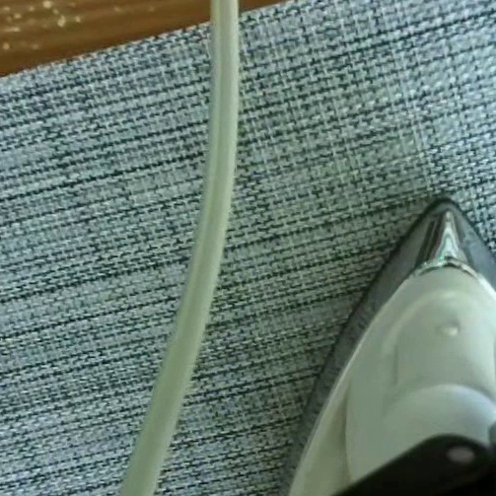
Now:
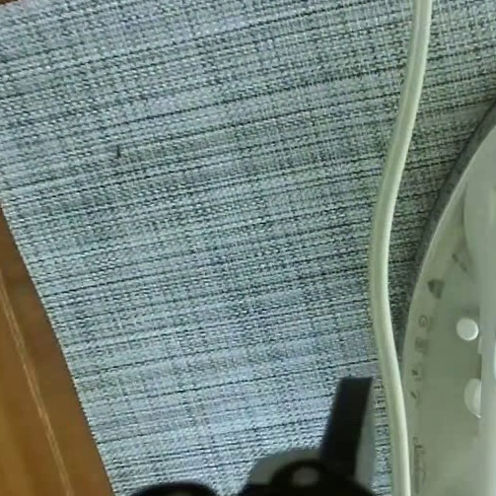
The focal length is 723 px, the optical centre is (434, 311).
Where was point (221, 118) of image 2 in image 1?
out of view
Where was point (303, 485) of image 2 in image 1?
on the gripper
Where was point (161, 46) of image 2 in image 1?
out of view
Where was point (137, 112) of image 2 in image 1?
out of view
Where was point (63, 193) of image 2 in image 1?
out of view
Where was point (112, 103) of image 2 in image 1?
out of view
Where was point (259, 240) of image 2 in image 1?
out of view
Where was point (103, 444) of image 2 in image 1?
out of view
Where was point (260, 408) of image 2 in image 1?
out of view
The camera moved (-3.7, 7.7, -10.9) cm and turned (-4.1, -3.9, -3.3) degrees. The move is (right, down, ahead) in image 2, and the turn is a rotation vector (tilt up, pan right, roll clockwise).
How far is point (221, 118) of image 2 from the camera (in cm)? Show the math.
In image 1: out of view, so can't triangulate
Depth ≈ 35.8 cm
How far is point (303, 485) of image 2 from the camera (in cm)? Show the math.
In image 1: it moves with the camera, so can't triangulate
Depth ≈ 11.3 cm
